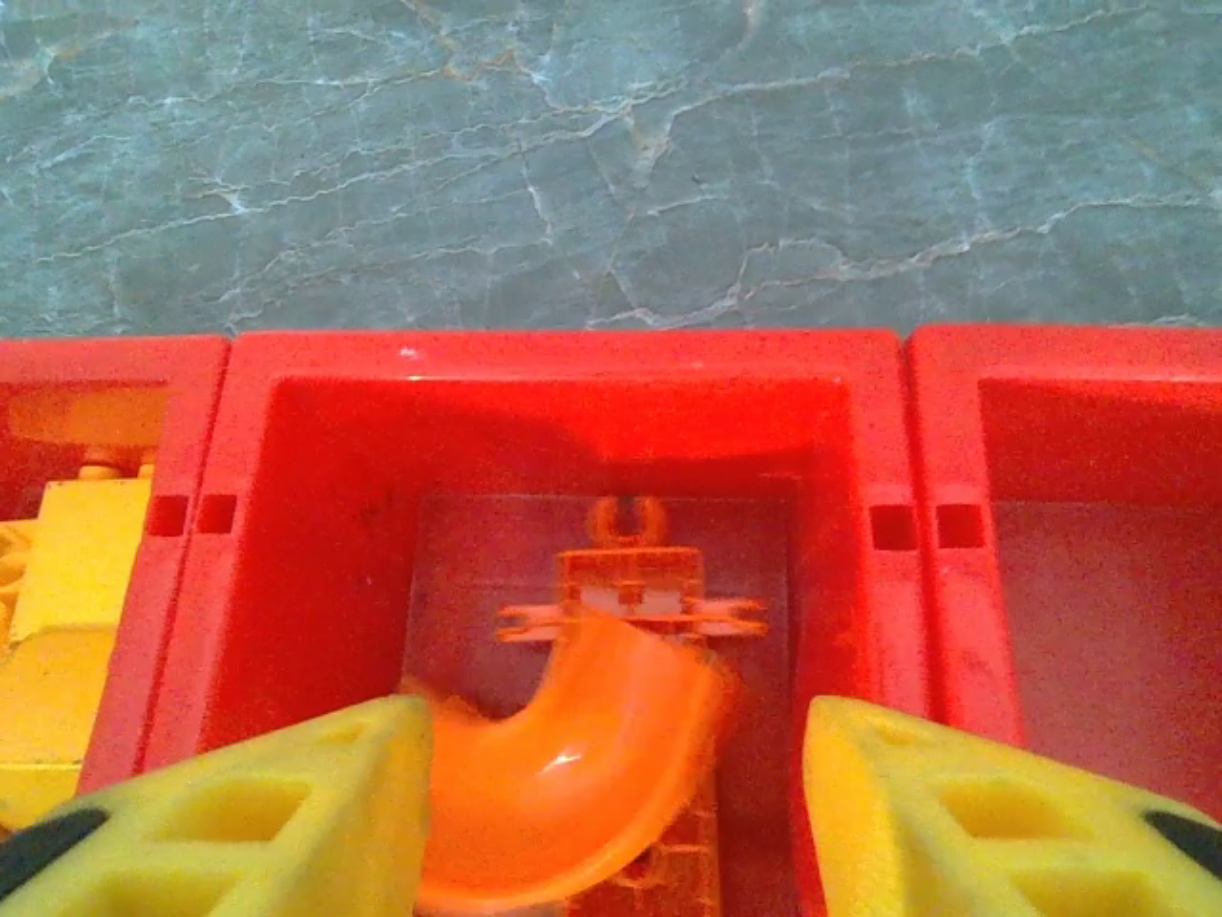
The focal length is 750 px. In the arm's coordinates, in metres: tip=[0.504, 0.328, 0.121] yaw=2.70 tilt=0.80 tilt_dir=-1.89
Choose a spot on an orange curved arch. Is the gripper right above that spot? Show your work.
Orange curved arch: pixel (554, 793)
Going straight down, the gripper lands at: (655, 726)
Error right in the picture ≈ -0.019 m
Error up in the picture ≈ -0.012 m
Picture right, in the arm's axes = (cos(yaw), sin(yaw)) = (cos(2.70), sin(2.70)) = (-0.904, 0.427)
Picture up, in the arm's axes = (-sin(yaw), cos(yaw)) = (-0.427, -0.904)
Move = error right × picture right + error up × picture up = -0.019 × (-0.904, 0.427) + (-0.012) × (-0.427, -0.904) = (0.022, 0.003) m
Goal = tip + move = (0.504, 0.328) + (0.022, 0.003) = (0.526, 0.331) m
Distance to move = √(0.022² + 0.003²) = 0.022 m
Lined up (within 0.02 m)? 0.022 ≥ 0.02, so no
